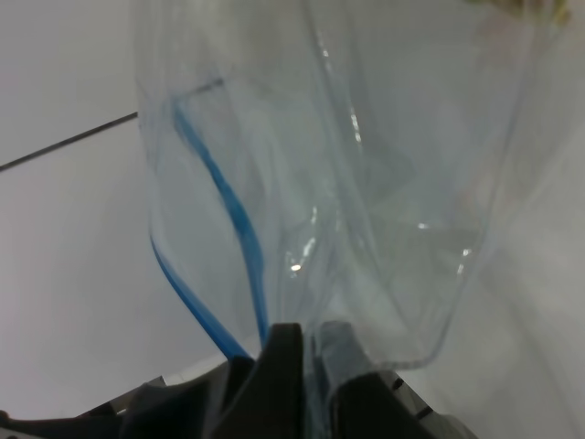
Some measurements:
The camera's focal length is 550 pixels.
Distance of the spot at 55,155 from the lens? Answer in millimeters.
approximately 508 mm
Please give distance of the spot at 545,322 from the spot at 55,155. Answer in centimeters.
approximately 42.4 cm
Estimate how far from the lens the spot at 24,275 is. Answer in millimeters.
approximately 547 mm
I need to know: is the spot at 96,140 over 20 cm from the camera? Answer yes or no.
yes
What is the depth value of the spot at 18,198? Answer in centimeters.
approximately 51.8 cm
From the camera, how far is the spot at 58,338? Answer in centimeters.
approximately 58.6 cm
